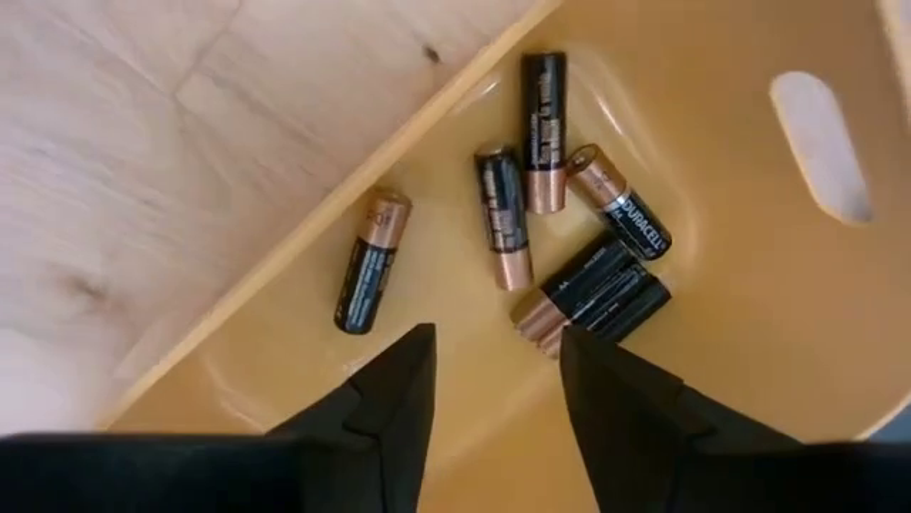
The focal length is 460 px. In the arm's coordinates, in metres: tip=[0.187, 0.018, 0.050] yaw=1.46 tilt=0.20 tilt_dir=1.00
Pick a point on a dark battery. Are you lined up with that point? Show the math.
Dark battery: pixel (543, 64)
Going straight down, the gripper lands at: (460, 241)
Error right in the picture ≈ 0.023 m
Error up in the picture ≈ 0.058 m
Picture right, in the arm's axes = (cos(yaw), sin(yaw)) = (cos(1.46), sin(1.46)) = (0.111, 0.994)
Picture up, in the arm's axes = (-sin(yaw), cos(yaw)) = (-0.994, 0.111)
Move = error right × picture right + error up × picture up = 0.023 × (0.111, 0.994) + 0.058 × (-0.994, 0.111) = (-0.055, 0.029) m
New position = tip + move = (0.187, 0.018) + (-0.055, 0.029) = (0.132, 0.047) m
Distance to move = √((-0.055)² + 0.029²) = 0.062 m
Lined up (within 0.02 m)? 0.062 ≥ 0.02, so no
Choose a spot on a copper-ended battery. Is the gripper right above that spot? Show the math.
Copper-ended battery: pixel (385, 223)
Going straight down, the gripper lands at: (460, 241)
Error right in the picture ≈ -0.026 m
Error up in the picture ≈ 0.013 m
Picture right, in the arm's axes = (cos(yaw), sin(yaw)) = (cos(1.46), sin(1.46)) = (0.111, 0.994)
Picture up, in the arm's axes = (-sin(yaw), cos(yaw)) = (-0.994, 0.111)
Move = error right × picture right + error up × picture up = -0.026 × (0.111, 0.994) + 0.013 × (-0.994, 0.111) = (-0.016, -0.024) m
New position = tip + move = (0.187, 0.018) + (-0.016, -0.024) = (0.171, -0.006) m
Distance to move = √((-0.016)² + (-0.024)²) = 0.029 m
Lined up (within 0.02 m)? 0.029 ≥ 0.02, so no
